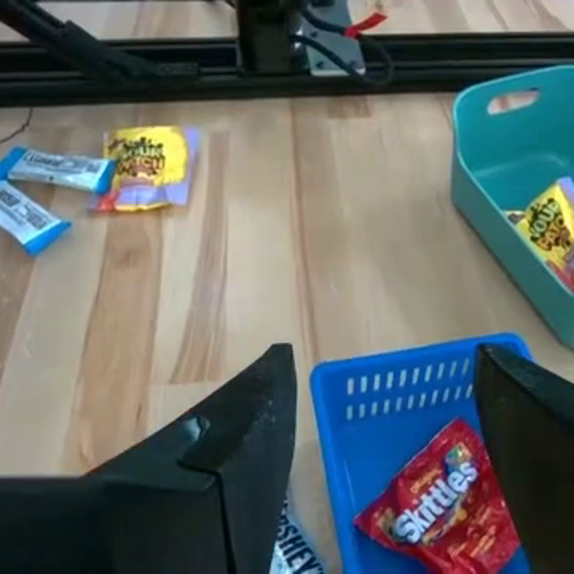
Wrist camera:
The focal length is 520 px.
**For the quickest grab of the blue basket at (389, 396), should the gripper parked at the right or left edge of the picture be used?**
right

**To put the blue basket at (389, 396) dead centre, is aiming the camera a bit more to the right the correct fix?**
yes

